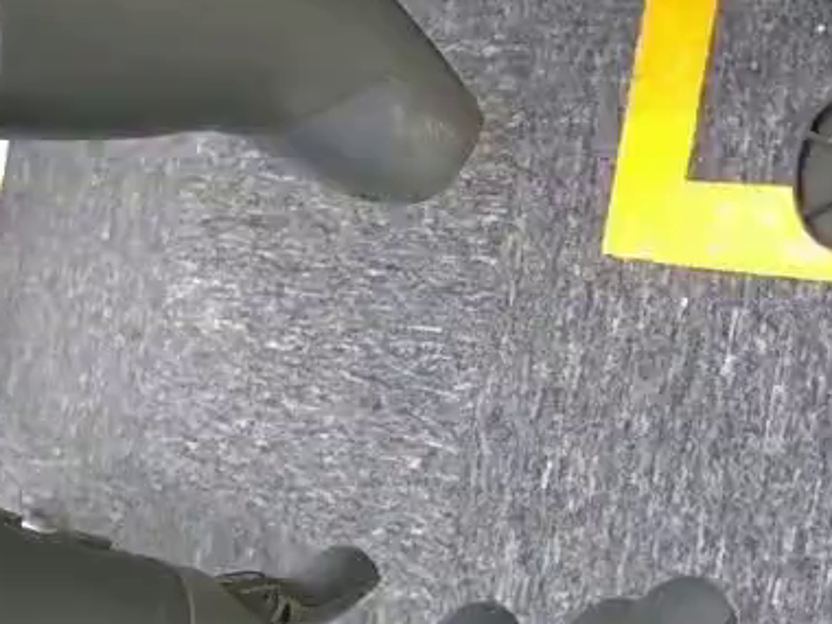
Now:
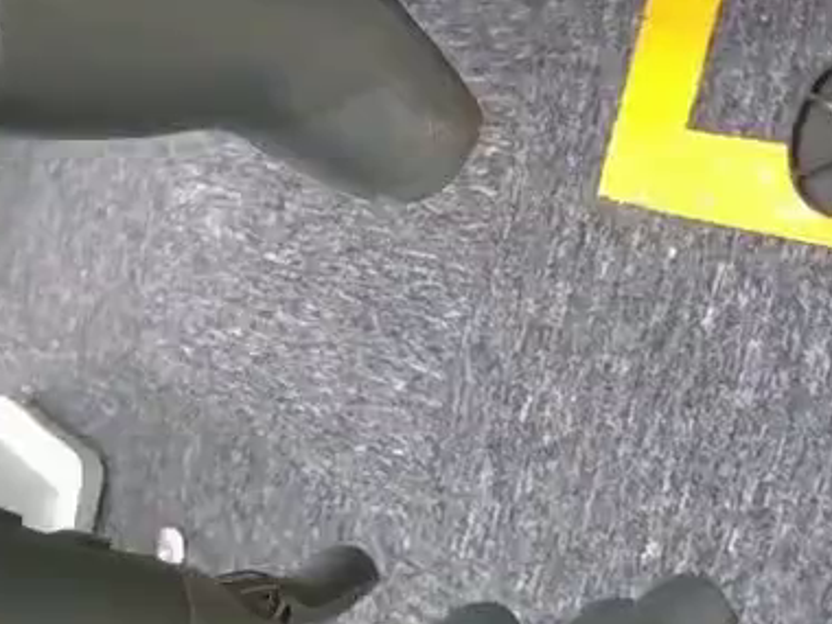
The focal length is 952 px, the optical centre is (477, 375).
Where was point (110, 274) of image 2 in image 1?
[109, 377]
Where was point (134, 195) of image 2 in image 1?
[130, 296]
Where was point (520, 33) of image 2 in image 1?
[509, 103]
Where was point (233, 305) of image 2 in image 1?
[236, 396]
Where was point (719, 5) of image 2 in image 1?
[707, 58]
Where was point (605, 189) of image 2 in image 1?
[608, 247]
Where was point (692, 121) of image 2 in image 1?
[691, 172]
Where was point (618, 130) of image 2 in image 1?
[617, 187]
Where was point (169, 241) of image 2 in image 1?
[168, 338]
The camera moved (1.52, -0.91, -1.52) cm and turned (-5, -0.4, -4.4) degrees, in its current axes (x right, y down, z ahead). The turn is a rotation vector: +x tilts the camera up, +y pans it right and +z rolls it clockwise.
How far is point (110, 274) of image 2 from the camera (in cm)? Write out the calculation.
In image 1: (109, 377)
Lens distortion: small
Corrected for the turn = (109, 377) rotated by (5, 0.4, 4.4) degrees = (119, 266)
Parallax in x = 119 - 110 = 9 px, too small to triangulate
Estimated depth ~ 108.8 cm
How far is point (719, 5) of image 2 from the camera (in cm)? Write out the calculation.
In image 1: (707, 58)
Lens distortion: small
Corrected for the turn = (707, 58) rotated by (5, 0.4, 4.4) degrees = (750, -18)
Parallax in x = 750 - 719 = 31 px
Pixels from centre = 750 - 477 = 273 px
Depth = (focal length * move right - pixels from centre * move ahead) / parallax = (952 * 1.52 - 273 * (-1.52)) / 31 = (1447.04 - (-414.96)) / 31 = 1862 / 31 = 60.1 cm
